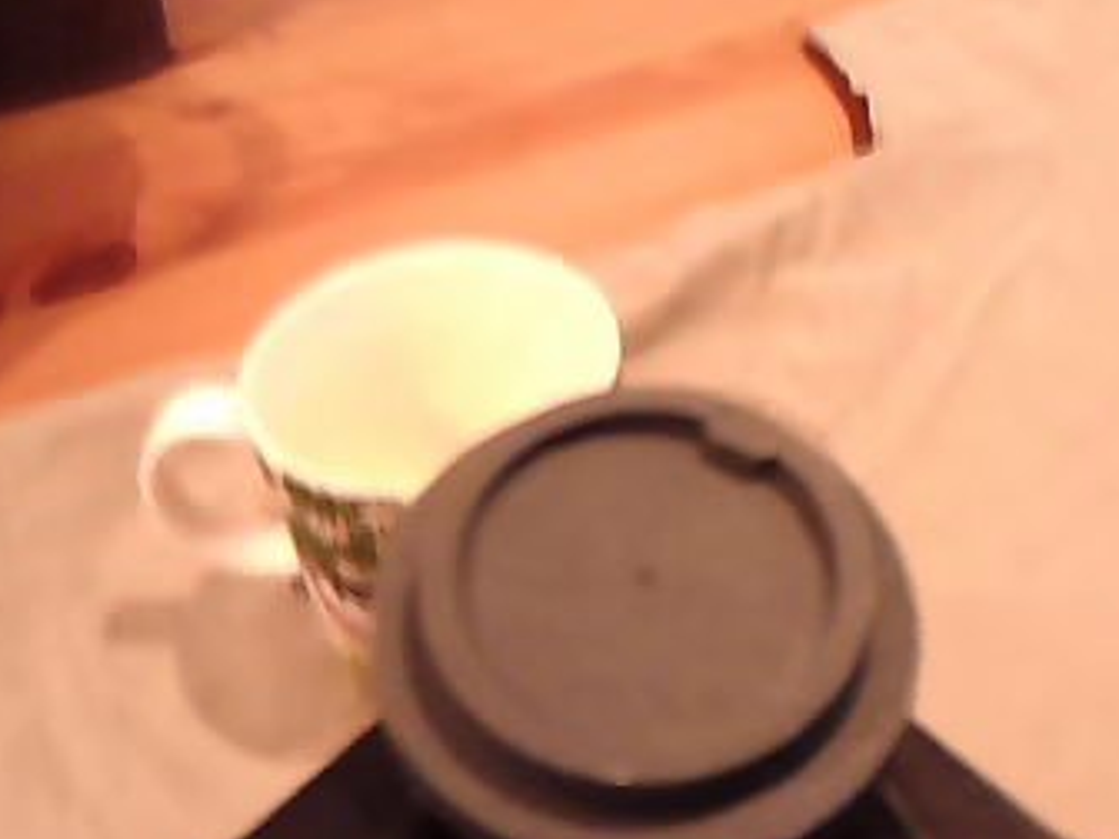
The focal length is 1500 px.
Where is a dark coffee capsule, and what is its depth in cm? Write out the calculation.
Pixel: (647, 630)
Endpoints: (377, 634), (920, 634)
Apparent size = 920 - 377 = 543 px
Physical size ≈ 3.5 cm
Depth = focal length × physical size / apparent size = 1500 × 3.5 / 543 = 9.7 cm
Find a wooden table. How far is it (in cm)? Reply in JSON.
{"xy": [497, 48], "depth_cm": 59.3}
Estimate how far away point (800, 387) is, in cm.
41.7
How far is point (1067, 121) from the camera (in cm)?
50.6
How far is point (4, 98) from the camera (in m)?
0.583
